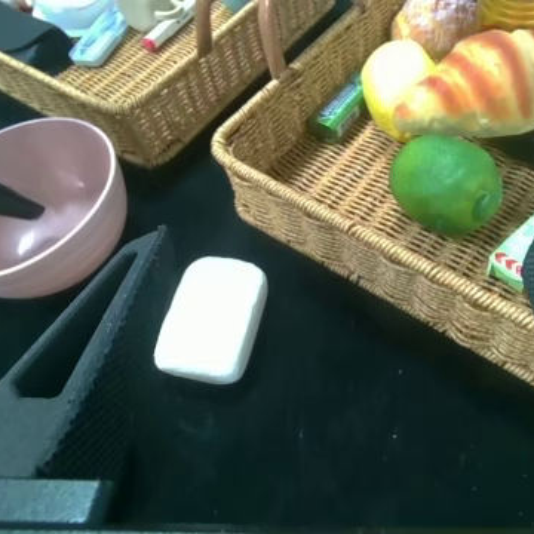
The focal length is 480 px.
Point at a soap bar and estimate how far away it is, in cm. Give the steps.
Position in the image: (212, 321)
Opposite edges: (194, 380), (229, 259)
Size in the image = √((229 - 194)² + (380 - 259)²) = 126 px
Physical size ≈ 8.7 cm
Distance = focal length · physical size / size in the image = 480 · 8.7 / 126 = 33.1 cm
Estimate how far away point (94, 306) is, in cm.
9.7
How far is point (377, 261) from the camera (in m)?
0.30
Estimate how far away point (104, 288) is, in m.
0.10
